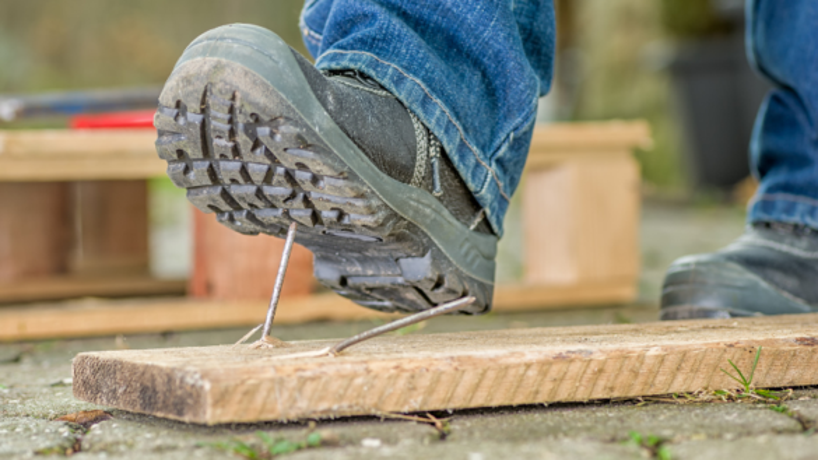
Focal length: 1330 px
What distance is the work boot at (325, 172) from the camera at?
about 88.4 cm

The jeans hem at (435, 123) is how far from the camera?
about 97.3 cm

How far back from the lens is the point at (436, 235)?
about 99.0 cm

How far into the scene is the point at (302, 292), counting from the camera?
about 143.4 cm

